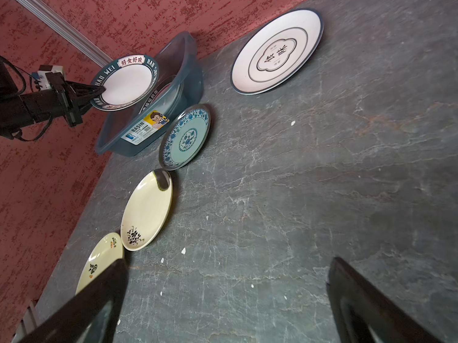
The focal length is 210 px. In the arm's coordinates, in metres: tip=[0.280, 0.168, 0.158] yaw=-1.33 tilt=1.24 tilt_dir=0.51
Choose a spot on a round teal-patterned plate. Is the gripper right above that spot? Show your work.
Round teal-patterned plate: at (184, 139)
Spot straight below the gripper: (322, 300)
Error right in the picture ≈ -0.206 m
Error up in the picture ≈ 0.289 m
Picture right, in the arm's axes = (cos(yaw), sin(yaw)) = (cos(-1.33), sin(-1.33)) = (0.238, -0.971)
Picture up, in the arm's axes = (-sin(yaw), cos(yaw)) = (0.971, 0.238)
Move = error right × picture right + error up × picture up = -0.206 × (0.238, -0.971) + 0.289 × (0.971, 0.238) = (0.232, 0.269) m
Goal = tip + move = (0.280, 0.168) + (0.232, 0.269) = (0.512, 0.437) m
Distance to move = √(0.232² + 0.269²) = 0.355 m
Lined up (within 0.02 m)? 0.355 ≥ 0.02, so no
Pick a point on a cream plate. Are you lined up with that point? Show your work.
Cream plate: at (149, 202)
Spot straight below the gripper: (322, 300)
Error right in the picture ≈ -0.294 m
Error up in the picture ≈ 0.176 m
Picture right, in the arm's axes = (cos(yaw), sin(yaw)) = (cos(-1.33), sin(-1.33)) = (0.238, -0.971)
Picture up, in the arm's axes = (-sin(yaw), cos(yaw)) = (0.971, 0.238)
Move = error right × picture right + error up × picture up = -0.294 × (0.238, -0.971) + 0.176 × (0.971, 0.238) = (0.101, 0.327) m
Goal = tip + move = (0.280, 0.168) + (0.101, 0.327) = (0.381, 0.495) m
Distance to move = √(0.101² + 0.327²) = 0.342 m
Lined up (within 0.02 m)? 0.342 ≥ 0.02, so no
